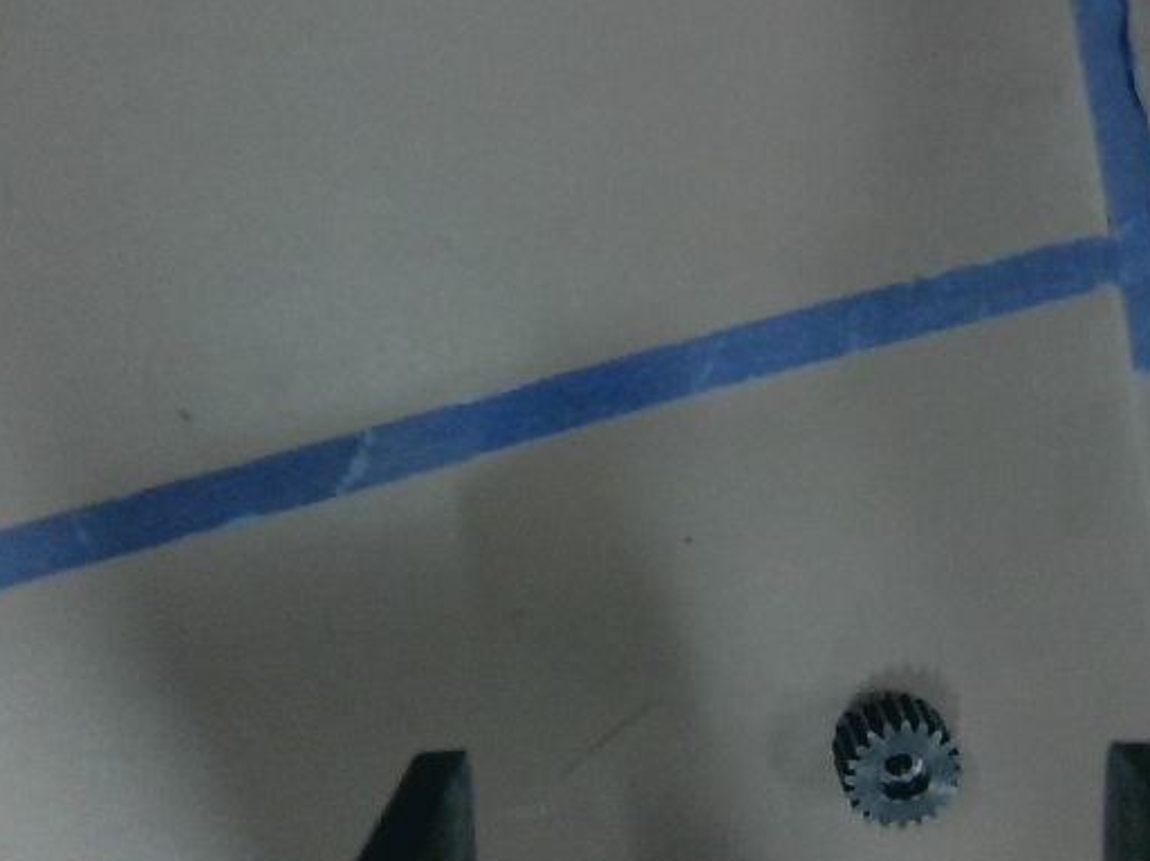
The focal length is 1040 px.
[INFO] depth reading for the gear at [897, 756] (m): 0.190
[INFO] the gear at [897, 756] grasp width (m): 0.022
